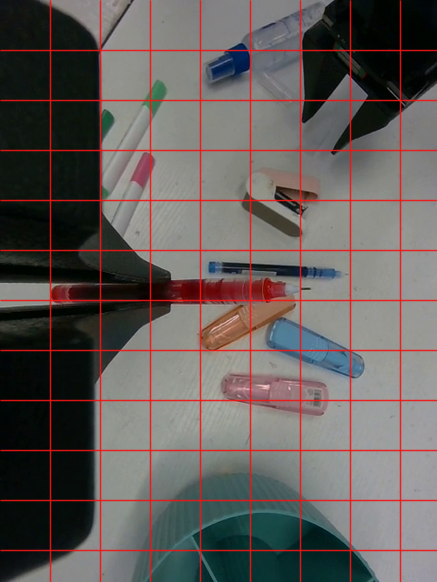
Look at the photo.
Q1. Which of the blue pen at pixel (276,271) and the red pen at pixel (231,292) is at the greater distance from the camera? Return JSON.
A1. {"estimate": "blue pen"}

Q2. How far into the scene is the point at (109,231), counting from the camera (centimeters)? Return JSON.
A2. {"estimate_cm": 8.8}

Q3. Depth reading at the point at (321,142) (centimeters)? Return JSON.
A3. {"estimate_cm": 33.9}

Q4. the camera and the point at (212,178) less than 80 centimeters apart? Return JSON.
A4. {"estimate": true}

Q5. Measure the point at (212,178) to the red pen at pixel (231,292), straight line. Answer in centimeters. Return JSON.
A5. {"estimate_cm": 22.4}

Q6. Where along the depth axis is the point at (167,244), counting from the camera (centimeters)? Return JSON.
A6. {"estimate_cm": 30.9}

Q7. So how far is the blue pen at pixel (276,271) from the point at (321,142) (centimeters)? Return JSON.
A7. {"estimate_cm": 13.9}

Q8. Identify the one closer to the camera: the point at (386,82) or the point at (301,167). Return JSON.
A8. {"estimate": "point at (386,82)"}

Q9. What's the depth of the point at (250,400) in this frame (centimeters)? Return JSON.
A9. {"estimate_cm": 28.3}

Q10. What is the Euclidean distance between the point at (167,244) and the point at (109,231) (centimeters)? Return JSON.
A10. {"estimate_cm": 22.3}

